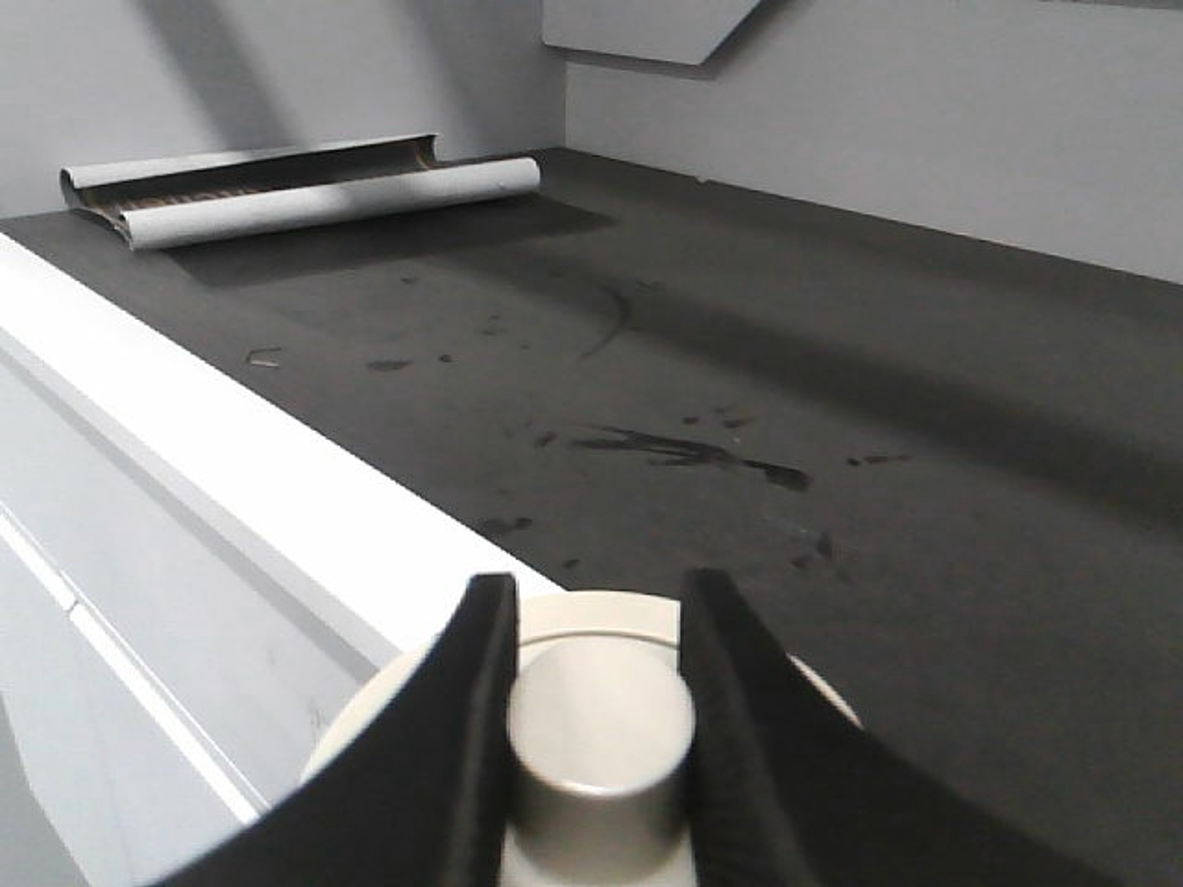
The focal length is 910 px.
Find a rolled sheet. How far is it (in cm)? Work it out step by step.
Position in the image: (317, 194)
Edge pixels: (79, 212), (539, 166)
Apparent size = sqrt((539 - 79)^2 + (212 - 166)^2) = 462 px
Actual size: about 44.1 cm
Depth = focal length * actual size / apparent size = 910 * 44.1 / 462 = 86.9 cm
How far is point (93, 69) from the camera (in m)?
0.836
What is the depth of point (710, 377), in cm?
58.5
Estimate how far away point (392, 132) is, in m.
1.085
